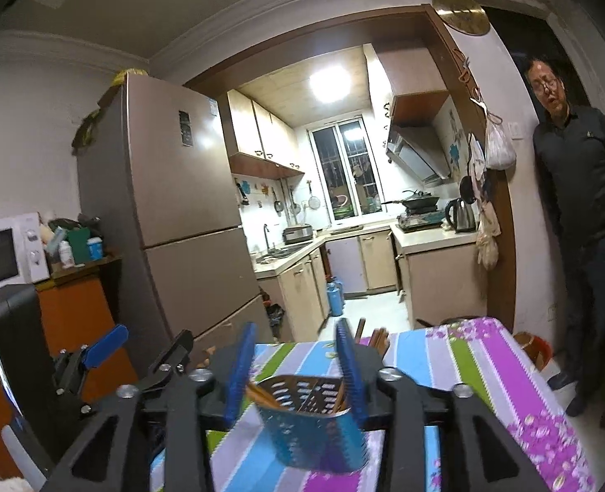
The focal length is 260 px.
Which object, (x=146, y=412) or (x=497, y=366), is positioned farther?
(x=497, y=366)

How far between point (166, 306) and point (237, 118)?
1642 mm

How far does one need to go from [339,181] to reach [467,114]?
2433 millimetres

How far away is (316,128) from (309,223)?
134.7 centimetres

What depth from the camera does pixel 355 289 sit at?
9.832 feet

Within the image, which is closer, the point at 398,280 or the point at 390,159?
the point at 398,280

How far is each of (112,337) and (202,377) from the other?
0.562 ft

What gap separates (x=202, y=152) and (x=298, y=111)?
7.206 feet

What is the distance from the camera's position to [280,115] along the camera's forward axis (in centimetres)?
278.2

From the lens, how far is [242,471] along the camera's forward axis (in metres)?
0.275

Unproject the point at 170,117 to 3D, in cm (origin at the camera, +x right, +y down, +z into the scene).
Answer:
(-52.5, -52.8, 83.8)

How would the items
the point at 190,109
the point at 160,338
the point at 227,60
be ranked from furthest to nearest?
1. the point at 227,60
2. the point at 190,109
3. the point at 160,338

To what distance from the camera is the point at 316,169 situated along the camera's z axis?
3.377m

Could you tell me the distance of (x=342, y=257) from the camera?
295.1cm

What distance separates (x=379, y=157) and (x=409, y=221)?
1.628 metres

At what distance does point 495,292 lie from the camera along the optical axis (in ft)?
3.787

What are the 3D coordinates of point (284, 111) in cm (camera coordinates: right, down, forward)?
(-19.8, -157.0, 269.8)

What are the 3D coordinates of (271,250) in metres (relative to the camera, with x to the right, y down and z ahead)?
(-0.332, 0.048, 2.706)

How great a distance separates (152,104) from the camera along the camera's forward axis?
29.60 inches

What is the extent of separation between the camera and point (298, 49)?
119.0 centimetres

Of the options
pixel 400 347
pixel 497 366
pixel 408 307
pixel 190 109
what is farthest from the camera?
pixel 408 307

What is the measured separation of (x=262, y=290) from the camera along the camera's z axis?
169.1cm
